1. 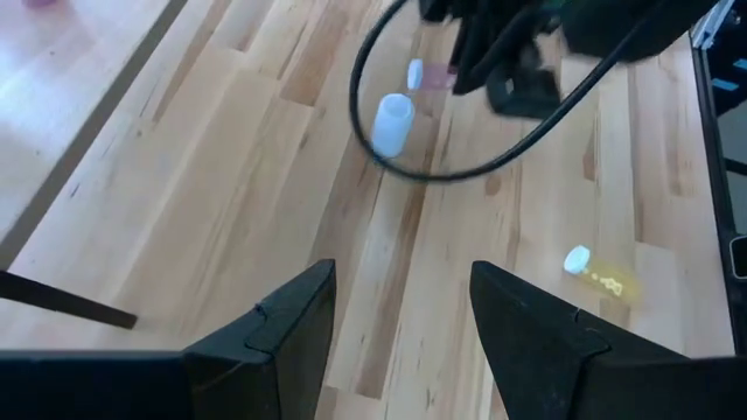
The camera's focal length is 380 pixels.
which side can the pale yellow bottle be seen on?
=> Right.
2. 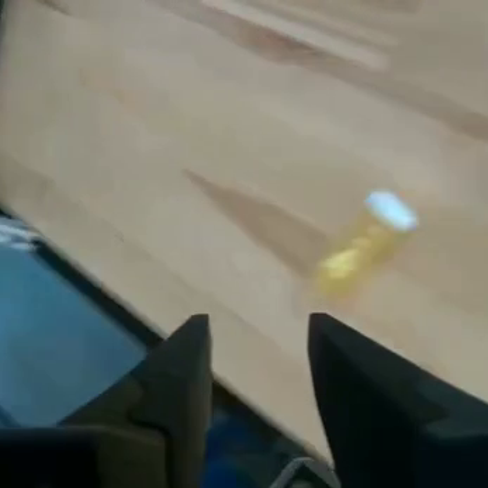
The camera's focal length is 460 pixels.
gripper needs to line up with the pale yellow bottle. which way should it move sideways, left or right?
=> Right.
